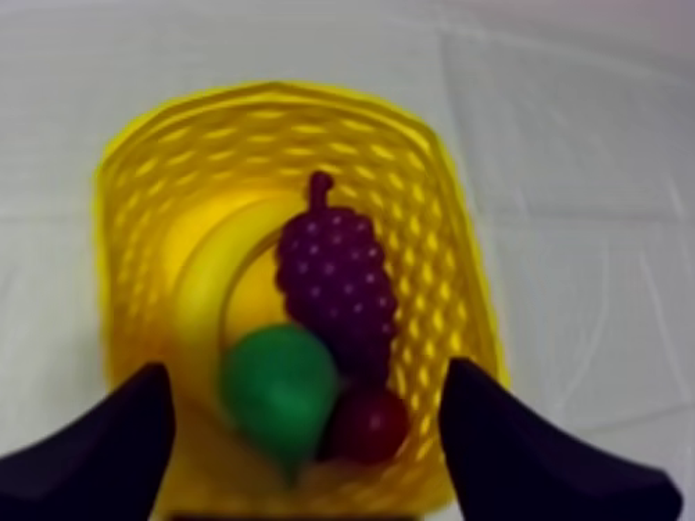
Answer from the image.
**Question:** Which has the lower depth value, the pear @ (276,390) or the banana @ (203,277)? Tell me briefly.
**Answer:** Looks like the pear.

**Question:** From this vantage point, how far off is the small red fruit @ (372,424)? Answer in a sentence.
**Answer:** The depth is 25.3 centimetres.

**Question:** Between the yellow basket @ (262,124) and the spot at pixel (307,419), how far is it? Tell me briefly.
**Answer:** Somewhere around 15.2 centimetres.

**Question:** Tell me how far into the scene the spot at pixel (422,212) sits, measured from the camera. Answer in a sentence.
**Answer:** Its depth is about 29.9 centimetres.

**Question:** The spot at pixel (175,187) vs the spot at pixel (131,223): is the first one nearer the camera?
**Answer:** nope

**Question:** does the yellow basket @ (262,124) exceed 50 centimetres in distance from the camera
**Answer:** nope

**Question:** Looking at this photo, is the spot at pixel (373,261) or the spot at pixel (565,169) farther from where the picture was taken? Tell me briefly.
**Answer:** Farther: the spot at pixel (565,169)

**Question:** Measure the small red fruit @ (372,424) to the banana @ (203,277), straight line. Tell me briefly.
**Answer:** Around 12.5 centimetres, point to point.

